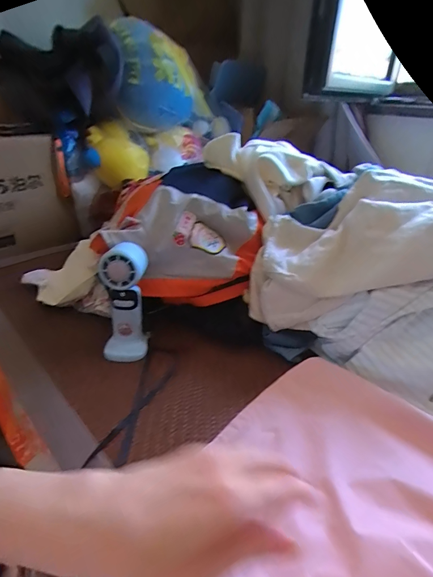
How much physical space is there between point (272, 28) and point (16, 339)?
134.5cm

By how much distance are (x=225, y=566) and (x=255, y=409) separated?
9.72 inches

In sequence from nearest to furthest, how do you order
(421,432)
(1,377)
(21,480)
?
(21,480)
(421,432)
(1,377)

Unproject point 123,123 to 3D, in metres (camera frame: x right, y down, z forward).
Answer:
(-0.245, -0.433, 0.896)

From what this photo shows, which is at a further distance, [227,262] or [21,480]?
[227,262]

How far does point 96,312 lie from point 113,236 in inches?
6.21

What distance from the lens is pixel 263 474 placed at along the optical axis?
0.727ft

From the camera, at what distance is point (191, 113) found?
1051mm

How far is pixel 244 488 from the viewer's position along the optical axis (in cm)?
20.7

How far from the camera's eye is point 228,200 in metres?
0.574

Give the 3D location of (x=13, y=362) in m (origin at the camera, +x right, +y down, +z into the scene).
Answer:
(-0.379, 0.139, 0.638)

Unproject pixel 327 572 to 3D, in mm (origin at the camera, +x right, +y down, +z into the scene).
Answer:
(92, 236, 283)

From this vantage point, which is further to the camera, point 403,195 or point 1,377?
point 1,377

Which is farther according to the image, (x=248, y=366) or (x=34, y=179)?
(x=34, y=179)

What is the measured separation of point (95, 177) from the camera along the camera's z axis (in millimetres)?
928

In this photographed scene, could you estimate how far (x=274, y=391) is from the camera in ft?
1.525

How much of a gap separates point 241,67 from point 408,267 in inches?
43.72

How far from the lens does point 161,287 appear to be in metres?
0.555

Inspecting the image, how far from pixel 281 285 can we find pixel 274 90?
117.5 centimetres

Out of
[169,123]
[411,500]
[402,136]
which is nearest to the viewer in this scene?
[411,500]

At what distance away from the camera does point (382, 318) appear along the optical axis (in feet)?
1.537

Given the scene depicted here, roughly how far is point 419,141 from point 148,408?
4.189 ft

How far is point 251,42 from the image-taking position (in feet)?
4.248
